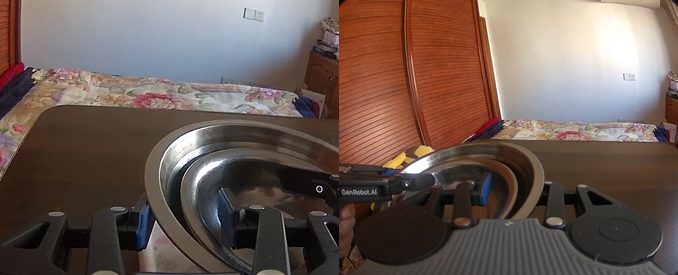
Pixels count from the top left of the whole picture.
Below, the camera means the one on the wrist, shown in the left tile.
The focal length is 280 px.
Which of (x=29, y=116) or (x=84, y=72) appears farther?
(x=84, y=72)

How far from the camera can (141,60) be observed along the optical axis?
2114 mm

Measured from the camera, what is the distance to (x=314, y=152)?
0.206 m

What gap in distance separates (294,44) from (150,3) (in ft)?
3.991

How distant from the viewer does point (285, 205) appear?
0.614ft

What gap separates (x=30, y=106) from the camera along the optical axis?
0.945 m

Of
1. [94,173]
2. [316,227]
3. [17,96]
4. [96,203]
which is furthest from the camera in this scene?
[17,96]

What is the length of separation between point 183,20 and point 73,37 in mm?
854

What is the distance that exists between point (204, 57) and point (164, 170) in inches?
82.38

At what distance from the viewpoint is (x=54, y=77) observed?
1.261m

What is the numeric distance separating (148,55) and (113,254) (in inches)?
84.12

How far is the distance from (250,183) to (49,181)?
0.221 m

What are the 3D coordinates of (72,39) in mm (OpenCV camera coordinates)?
(-757, -744, 1996)

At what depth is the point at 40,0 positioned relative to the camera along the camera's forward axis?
1820mm

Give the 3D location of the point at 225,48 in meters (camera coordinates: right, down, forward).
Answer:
(0.427, -0.699, 2.103)

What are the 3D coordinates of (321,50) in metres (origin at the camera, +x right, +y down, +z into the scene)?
(1.222, -0.705, 1.963)

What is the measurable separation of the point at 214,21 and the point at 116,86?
1079 mm

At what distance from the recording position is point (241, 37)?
2064mm

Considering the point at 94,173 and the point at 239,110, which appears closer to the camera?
the point at 94,173

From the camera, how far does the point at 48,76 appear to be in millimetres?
1265

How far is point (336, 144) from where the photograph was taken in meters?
0.460

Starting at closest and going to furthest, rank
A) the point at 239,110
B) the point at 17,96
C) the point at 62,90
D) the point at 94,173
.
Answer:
the point at 94,173 < the point at 17,96 < the point at 62,90 < the point at 239,110

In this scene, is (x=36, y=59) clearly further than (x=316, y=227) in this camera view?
Yes
